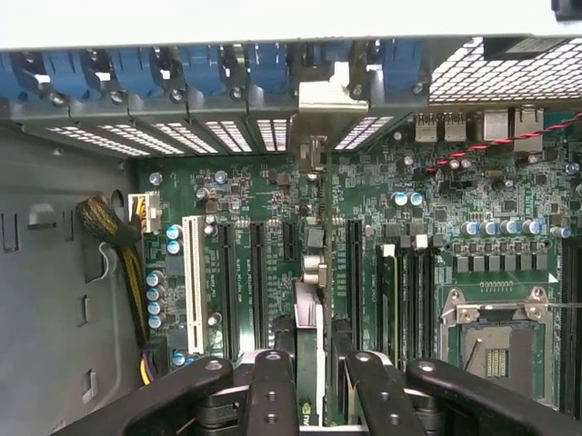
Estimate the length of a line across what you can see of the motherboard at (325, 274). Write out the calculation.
True span ~ 27.5 cm
Edge pixels: (148, 286), (565, 260)
Apparent span = sqrt((565 - 148)**2 + (286 - 260)**2) = 418 px
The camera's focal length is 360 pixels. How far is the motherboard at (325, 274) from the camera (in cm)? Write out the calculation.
Depth = focal length * true span / apparent span = 360 * 27.5 / 418 = 23.7 cm
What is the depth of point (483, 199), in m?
0.233
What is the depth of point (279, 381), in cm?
9.1
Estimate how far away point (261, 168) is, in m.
0.231
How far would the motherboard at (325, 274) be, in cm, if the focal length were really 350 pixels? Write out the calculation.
Depth = focal length * true span / apparent span = 350 * 27.5 / 418 = 23.0 cm
